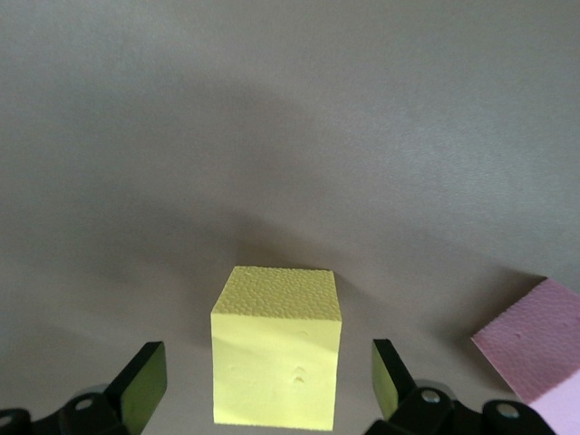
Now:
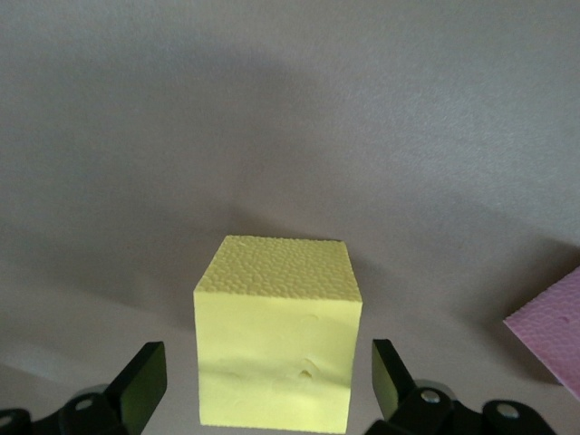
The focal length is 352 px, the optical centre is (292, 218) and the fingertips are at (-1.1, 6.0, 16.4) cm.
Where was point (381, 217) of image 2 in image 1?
[363, 250]
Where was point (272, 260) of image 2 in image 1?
[272, 287]
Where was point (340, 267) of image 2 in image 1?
[327, 293]
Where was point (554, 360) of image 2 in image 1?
[506, 370]
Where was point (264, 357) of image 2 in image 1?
[266, 366]
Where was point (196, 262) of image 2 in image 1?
[209, 287]
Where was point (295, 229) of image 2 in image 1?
[292, 259]
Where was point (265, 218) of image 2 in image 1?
[266, 247]
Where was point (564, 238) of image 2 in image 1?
[516, 267]
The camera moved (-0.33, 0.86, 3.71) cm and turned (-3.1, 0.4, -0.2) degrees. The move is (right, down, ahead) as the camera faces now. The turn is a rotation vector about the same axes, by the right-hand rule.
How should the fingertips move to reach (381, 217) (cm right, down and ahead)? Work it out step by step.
Same point in image 1: (363, 250)
Lens distortion: small
Corrected for the turn = (363, 250) rotated by (3.1, -0.4, 0.2) degrees = (360, 231)
Shift in x = 360 - 381 = -21 px
Pixels from centre = 360 - 292 = 68 px
Depth = (focal length · move right - pixels from centre · move ahead) / shift = (352 · (-0.33) - 68 · 3.71) / (-21) = (-116.16 - 252.28) / (-21) = -368.44 / (-21) = 17.5 cm
Right of the camera = (x - centre x) · depth / focal length = (381 - 292) · 17.5 / 352 = 4.4 cm
Down from the camera = (y - centre y) · depth / focal length = (217 - 218) · 17.5 / 352 = 0.0 cm
Offset = (right, down, depth) - fingertips = (4.4, 0.0, 17.5) - (-1.1, 6.0, 16.4) = (5.5, -6.0, 1.1) cm
Would the fingertips close on that exact spot? no
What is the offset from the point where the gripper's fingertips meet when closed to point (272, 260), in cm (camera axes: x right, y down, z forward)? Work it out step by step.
Same point in image 1: (272, 287)
Lens distortion: small
Corrected for the turn = (272, 287) rotated by (3.1, -0.4, 0.2) degrees = (270, 267)
Shift in y = 267 - 260 = 7 px, too small to triangulate
Estimated depth ≈ 15.5 cm
Right of the camera = (x - centre x) · depth / focal length = (272 - 292) · 15.5 / 352 = -0.9 cm
Down from the camera = (y - centre y) · depth / focal length = (260 - 218) · 15.5 / 352 = 1.8 cm
Offset = (right, down, depth) - fingertips = (-0.9, 1.8, 15.5) - (-1.1, 6.0, 16.4) = (0.2, -4.2, -0.9) cm
Would the fingertips close on that exact spot? no
